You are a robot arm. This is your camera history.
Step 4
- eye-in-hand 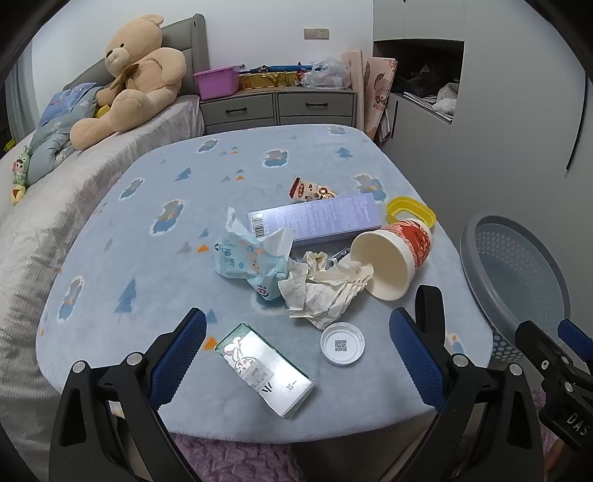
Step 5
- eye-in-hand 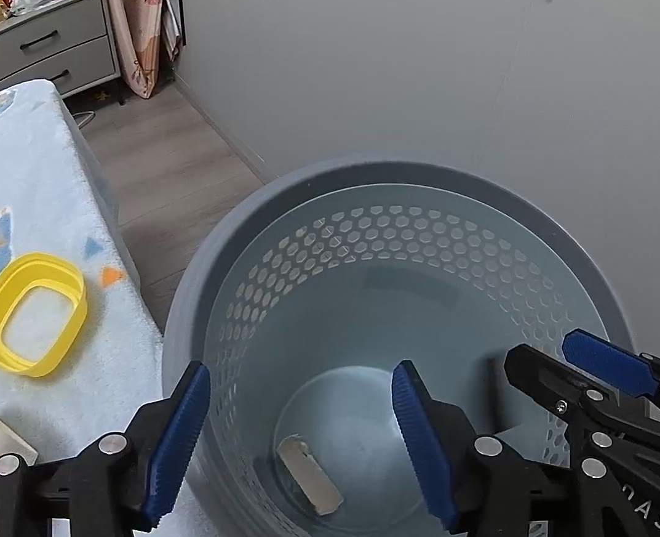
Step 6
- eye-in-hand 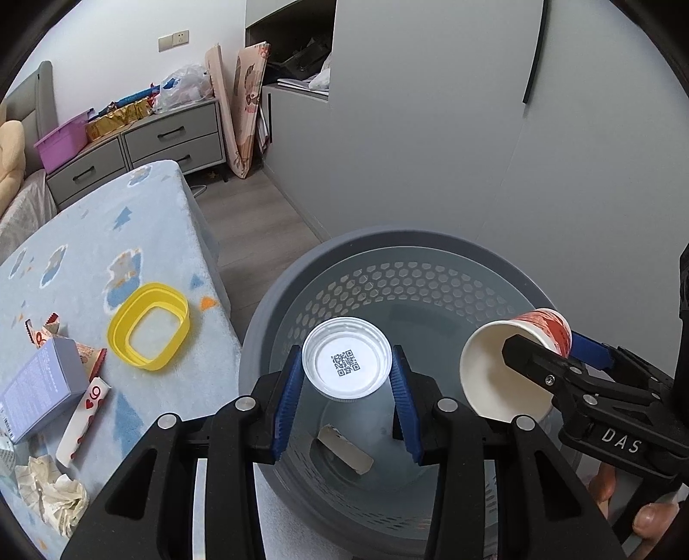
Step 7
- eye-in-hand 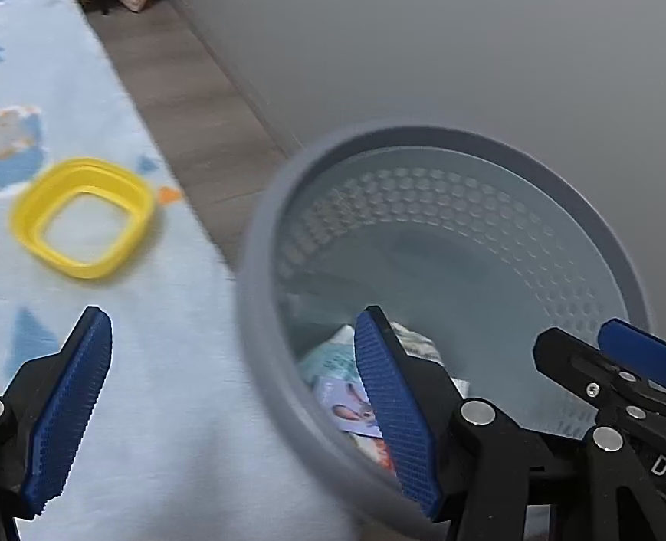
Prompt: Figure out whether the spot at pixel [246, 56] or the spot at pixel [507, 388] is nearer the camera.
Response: the spot at pixel [507, 388]

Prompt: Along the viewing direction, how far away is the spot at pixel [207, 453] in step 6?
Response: ~2.5 in

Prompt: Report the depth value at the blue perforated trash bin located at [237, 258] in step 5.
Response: ~7.7 in

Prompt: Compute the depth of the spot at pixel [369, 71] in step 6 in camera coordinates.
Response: ~15.7 in

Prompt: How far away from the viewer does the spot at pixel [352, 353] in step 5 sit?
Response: ~15.3 in

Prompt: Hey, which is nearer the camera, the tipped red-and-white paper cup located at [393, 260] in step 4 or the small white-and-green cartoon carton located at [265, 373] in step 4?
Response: the small white-and-green cartoon carton

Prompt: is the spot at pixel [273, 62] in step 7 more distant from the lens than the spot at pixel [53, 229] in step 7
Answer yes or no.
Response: yes

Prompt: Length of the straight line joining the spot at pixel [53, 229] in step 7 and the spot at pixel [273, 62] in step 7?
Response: ~29.1 in

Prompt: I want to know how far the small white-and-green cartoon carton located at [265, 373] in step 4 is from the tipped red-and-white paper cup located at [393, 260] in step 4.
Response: ~5.7 in

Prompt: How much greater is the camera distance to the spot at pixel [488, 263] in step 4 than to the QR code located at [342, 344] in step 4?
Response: ~5.9 in

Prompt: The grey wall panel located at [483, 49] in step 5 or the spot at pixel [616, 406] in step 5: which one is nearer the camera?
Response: the spot at pixel [616, 406] in step 5

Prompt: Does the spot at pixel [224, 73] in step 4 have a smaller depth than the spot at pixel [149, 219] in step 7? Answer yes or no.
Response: no

